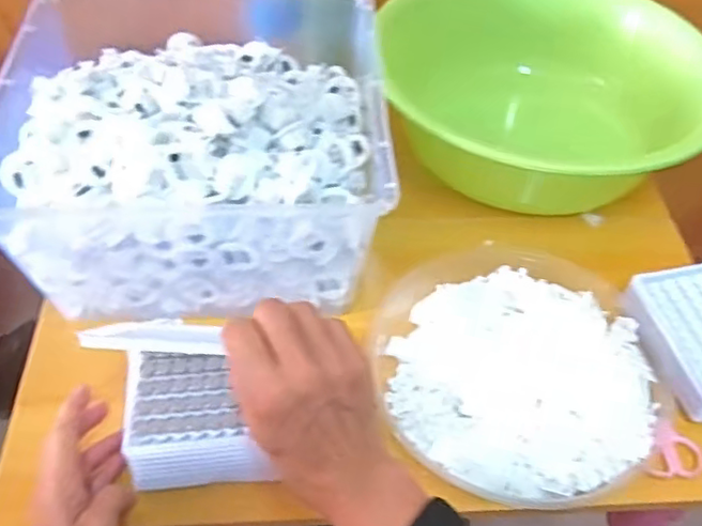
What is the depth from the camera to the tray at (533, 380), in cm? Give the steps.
Opposite edges: (376, 382), (659, 384)
Actual size parallel to the image plane ≈ 23.2 cm
Apparent size = sqrt((659 - 376)^2 + (384 - 382)^2) = 283 px
Focal length ≈ 650 px
Distance = focal length * actual size / apparent size = 650 * 23.2 / 283 = 53.3 cm
